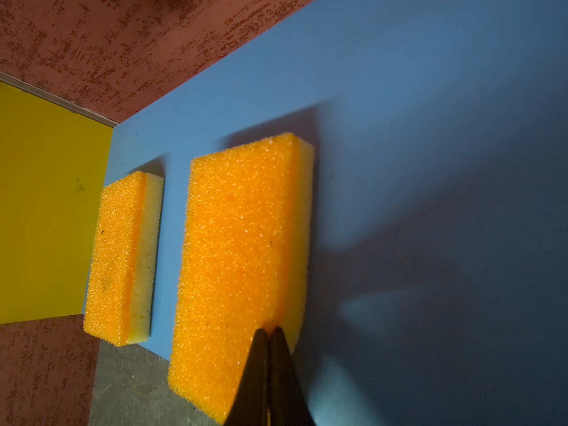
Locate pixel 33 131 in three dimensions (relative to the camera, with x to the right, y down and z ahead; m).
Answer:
(-0.246, -0.075, 0.213)

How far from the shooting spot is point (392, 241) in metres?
0.095

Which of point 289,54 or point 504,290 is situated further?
point 289,54

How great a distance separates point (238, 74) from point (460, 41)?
122 millimetres

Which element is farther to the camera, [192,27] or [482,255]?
[192,27]

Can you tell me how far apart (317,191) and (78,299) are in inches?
11.08

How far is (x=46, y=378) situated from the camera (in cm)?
46.6

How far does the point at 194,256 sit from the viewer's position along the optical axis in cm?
12.3

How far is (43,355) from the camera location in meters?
0.465

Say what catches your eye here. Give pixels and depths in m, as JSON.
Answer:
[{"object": "orange sponge", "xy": [234, 265], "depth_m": 0.105}]

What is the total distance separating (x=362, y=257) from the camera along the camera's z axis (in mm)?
100

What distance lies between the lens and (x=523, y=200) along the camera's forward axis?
0.077 metres

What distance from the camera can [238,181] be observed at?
11.1 cm

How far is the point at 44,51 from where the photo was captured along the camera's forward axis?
1.233 feet

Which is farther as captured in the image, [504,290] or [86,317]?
[86,317]

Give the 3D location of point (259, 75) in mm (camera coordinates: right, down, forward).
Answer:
(-16, -82, 149)

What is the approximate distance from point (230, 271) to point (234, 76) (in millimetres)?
127

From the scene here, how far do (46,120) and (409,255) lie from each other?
33.1cm
